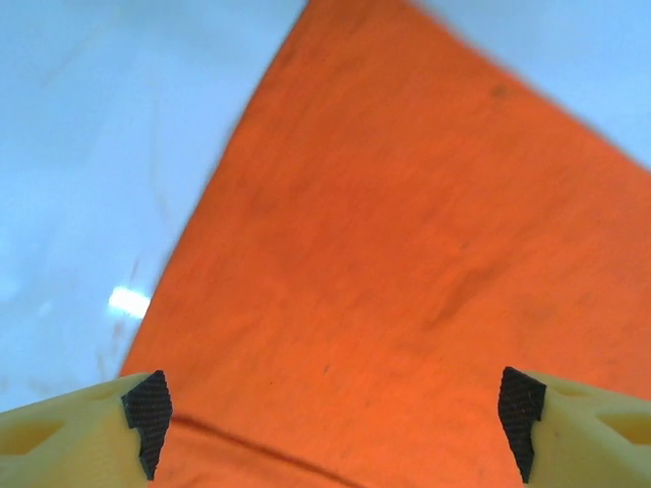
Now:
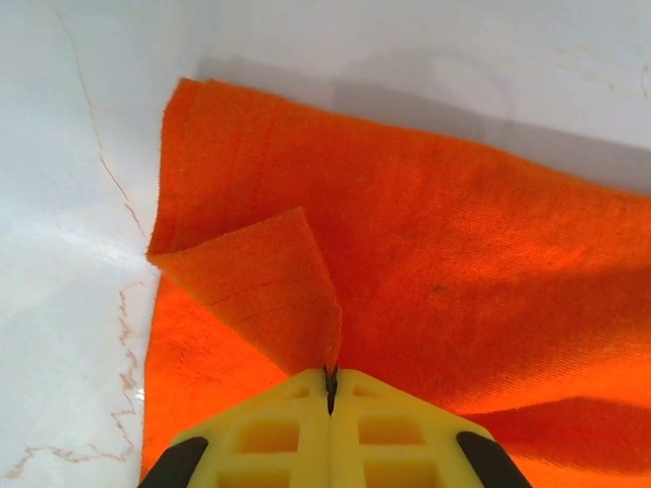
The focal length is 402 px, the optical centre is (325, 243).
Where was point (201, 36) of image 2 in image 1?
[236, 118]
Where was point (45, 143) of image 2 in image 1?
[109, 154]
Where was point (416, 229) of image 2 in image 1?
[336, 245]
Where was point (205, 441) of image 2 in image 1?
on the gripper
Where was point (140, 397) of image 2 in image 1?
[125, 340]
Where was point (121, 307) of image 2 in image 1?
[131, 272]
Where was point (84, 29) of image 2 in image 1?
[162, 95]
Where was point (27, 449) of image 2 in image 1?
[2, 383]
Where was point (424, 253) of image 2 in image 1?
[338, 259]
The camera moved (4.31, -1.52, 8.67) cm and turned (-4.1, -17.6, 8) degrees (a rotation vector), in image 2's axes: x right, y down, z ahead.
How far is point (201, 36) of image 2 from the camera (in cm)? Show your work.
Same point in image 1: (236, 118)
Lens distortion: small
Without the rotation = (236, 118) rotated by (4.1, 17.6, -8) degrees = (342, 94)
Parallax in x = 342 - 201 = 141 px
Pixels from centre = 342 - 325 = 17 px
Depth = (focal length · move right - pixels from centre · move ahead) / parallax = (402 · 4.31 - 17 · 8.67) / 141 = (1732.62 - 147.39) / 141 = 1585.23 / 141 = 11.2 cm
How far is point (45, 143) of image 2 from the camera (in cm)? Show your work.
Same point in image 1: (109, 154)
Lens distortion: small
Without the rotation = (109, 154) rotated by (4.1, 17.6, -8) degrees = (236, 155)
Parallax in x = 236 - 45 = 191 px
Pixels from centre = 236 - 325 = -89 px
Depth = (focal length · move right - pixels from centre · move ahead) / parallax = (402 · 4.31 - (-89) · 8.67) / 191 = (1732.62 - (-771.63)) / 191 = 2504.25 / 191 = 13.1 cm
